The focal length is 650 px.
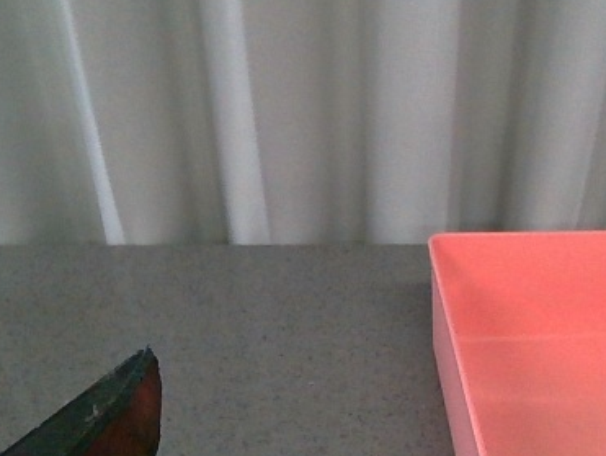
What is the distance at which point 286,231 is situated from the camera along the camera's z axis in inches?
28.24

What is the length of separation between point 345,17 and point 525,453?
1.362 feet

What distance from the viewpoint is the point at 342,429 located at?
0.48m

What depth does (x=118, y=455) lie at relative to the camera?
0.292 feet

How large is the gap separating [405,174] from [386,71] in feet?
0.37

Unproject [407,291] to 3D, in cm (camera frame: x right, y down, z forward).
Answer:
(10.2, 6.2, 62.5)

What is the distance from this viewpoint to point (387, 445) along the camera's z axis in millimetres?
461

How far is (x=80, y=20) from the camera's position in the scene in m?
0.60

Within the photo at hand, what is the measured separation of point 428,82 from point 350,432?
0.33 metres

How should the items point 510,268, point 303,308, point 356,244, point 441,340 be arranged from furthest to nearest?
point 356,244 → point 303,308 → point 510,268 → point 441,340

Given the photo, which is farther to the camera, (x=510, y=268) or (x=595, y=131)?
(x=595, y=131)

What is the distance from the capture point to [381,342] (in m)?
0.56

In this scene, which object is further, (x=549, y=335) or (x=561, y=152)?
(x=561, y=152)

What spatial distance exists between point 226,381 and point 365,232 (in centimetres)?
27.4

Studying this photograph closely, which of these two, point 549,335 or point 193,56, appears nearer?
point 549,335

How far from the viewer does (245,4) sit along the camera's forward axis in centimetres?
57.9

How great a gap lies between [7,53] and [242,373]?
397 millimetres

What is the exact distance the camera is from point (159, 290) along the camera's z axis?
0.66m

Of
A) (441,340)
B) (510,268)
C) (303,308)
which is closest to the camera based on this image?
(441,340)

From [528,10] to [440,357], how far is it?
33.9 centimetres

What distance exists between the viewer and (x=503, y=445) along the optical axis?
1.474ft

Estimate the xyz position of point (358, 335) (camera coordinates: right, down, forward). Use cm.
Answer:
(5.0, 9.5, 57.1)

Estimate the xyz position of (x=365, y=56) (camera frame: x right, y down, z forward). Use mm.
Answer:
(61, -167, 630)
